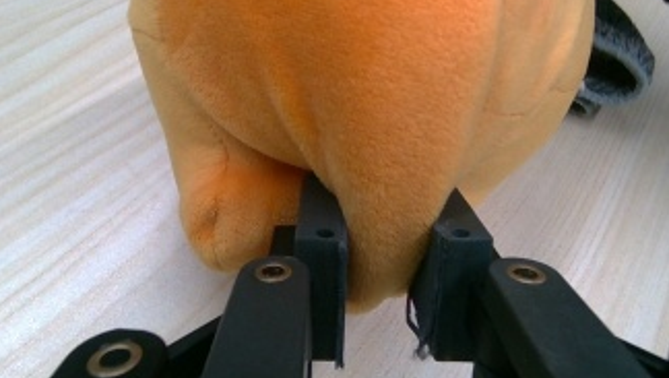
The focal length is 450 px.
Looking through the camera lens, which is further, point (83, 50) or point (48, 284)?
point (83, 50)

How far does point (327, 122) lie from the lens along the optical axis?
7.8 cm

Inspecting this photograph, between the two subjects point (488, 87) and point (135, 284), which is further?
point (135, 284)

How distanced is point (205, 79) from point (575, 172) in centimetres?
17.5

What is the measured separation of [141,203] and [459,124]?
0.12m

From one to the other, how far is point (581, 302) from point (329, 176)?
0.153ft

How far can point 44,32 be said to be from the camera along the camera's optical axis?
0.19 m

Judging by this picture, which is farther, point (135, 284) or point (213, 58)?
point (135, 284)

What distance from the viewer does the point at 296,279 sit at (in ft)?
0.23

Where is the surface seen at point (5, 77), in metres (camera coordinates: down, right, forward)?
(-0.044, -0.129, 0.173)

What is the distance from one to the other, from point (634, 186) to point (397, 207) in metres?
0.17

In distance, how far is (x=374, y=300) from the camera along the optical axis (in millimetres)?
95

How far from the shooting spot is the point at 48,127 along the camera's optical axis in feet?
0.54

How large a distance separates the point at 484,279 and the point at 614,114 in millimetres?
198

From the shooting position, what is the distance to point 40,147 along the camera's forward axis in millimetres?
159

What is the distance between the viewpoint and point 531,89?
0.287 ft

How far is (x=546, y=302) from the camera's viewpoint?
0.212 feet

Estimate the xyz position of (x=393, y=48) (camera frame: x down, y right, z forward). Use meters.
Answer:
(-0.022, 0.009, 0.070)

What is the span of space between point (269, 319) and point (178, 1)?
0.06 meters

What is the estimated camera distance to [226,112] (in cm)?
8.6

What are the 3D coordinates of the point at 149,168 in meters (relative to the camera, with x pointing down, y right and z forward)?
(-0.007, -0.067, 0.161)

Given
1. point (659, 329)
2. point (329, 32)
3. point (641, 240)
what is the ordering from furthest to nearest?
point (641, 240), point (659, 329), point (329, 32)

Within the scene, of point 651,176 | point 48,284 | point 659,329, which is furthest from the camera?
point 651,176
